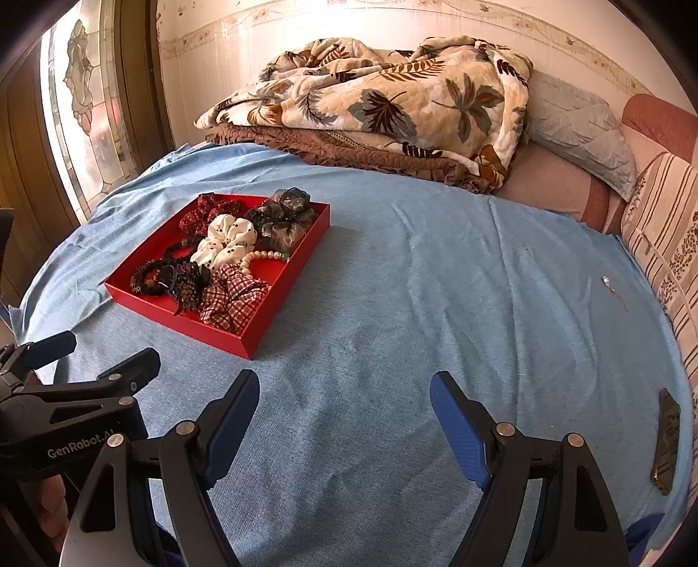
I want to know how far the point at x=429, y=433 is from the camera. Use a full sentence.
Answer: The estimated depth of the point at x=429, y=433 from the camera is 18.5 cm.
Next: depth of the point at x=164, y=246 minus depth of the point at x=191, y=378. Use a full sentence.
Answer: The additional distance from the camera to the point at x=164, y=246, beyond the point at x=191, y=378, is 12.7 cm.
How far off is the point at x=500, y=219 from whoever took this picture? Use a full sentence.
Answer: The range from the camera to the point at x=500, y=219 is 41.8 cm.
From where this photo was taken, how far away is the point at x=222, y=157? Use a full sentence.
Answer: From the look of it, the point at x=222, y=157 is 58.0 cm from the camera.
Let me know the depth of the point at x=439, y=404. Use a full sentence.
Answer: The picture puts the point at x=439, y=404 at a depth of 10.3 cm.
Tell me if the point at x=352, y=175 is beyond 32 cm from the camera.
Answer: yes
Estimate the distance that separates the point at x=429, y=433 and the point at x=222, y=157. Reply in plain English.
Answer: Straight-line distance, the point at x=429, y=433 to the point at x=222, y=157: 73.6 cm.
